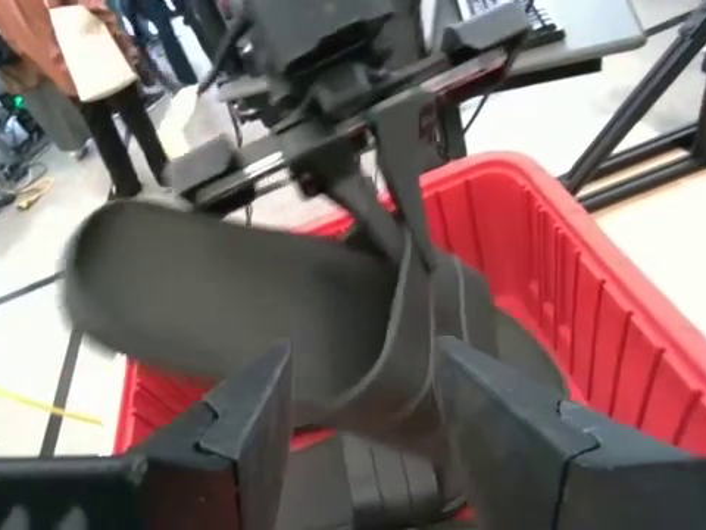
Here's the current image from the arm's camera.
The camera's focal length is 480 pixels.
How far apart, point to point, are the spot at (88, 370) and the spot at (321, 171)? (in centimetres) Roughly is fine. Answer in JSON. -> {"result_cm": 212}
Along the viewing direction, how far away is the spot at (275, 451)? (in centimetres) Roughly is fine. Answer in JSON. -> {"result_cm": 8}
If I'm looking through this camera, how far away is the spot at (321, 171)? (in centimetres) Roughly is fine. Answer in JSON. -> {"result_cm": 23}
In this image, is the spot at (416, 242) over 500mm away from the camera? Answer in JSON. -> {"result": false}
